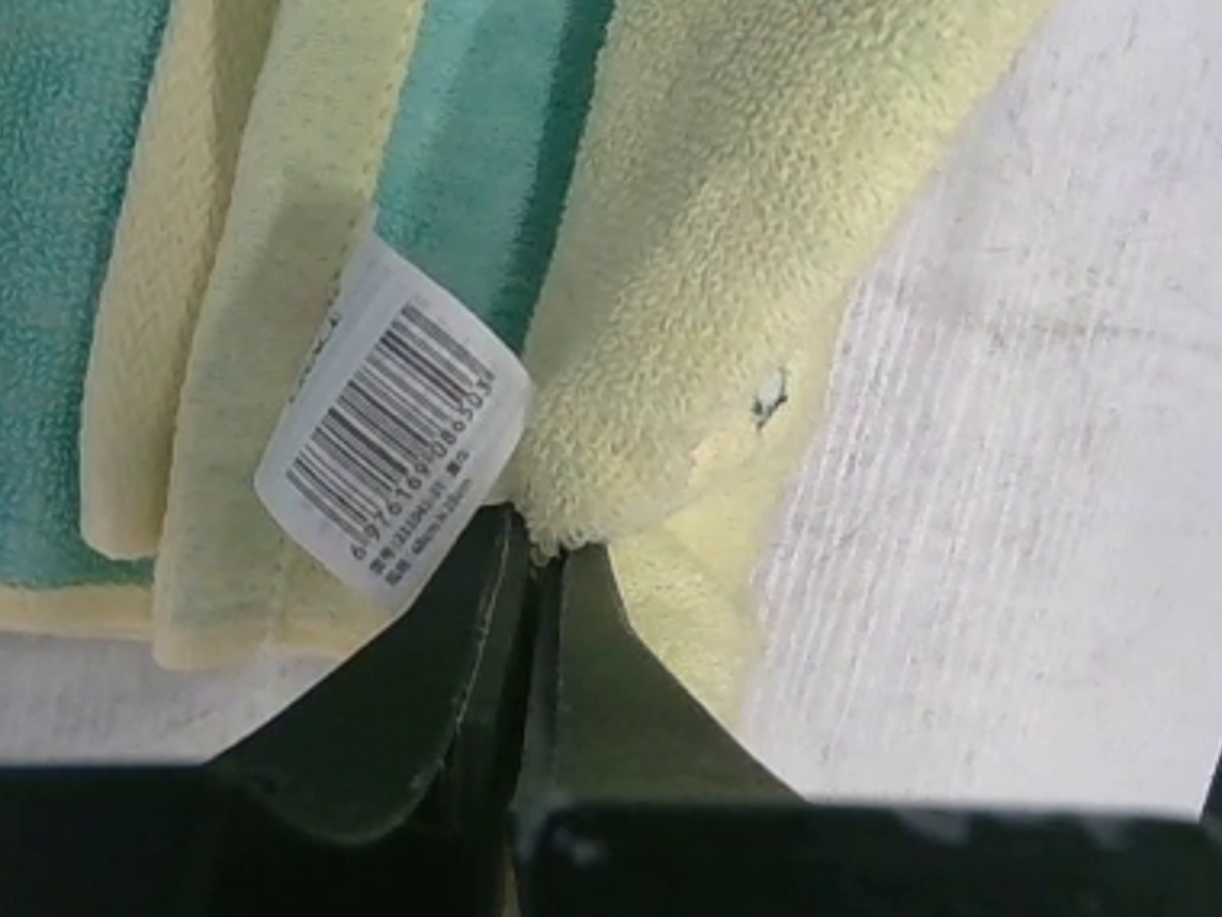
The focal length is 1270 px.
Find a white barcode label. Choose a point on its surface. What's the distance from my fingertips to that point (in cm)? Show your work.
Where the fingertips would meet: pixel (536, 550), depth ~ 14.9 cm
White barcode label: pixel (393, 423), depth ~ 13.1 cm
Forward = object depth - fingertip depth = 13.1 - 14.9 = -1.8 cm
Right of the fingertips ~ -1.4 cm
Down from the fingertips ~ -1.5 cm
Straight-line distance = sqrt(forward**2 + right**2 + down**2) = sqrt((-1.8)**2 + (-1.4)**2 + (-1.5)**2) = 2.7 cm
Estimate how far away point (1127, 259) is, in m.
0.242
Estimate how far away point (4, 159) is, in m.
0.143
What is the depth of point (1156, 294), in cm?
24.8
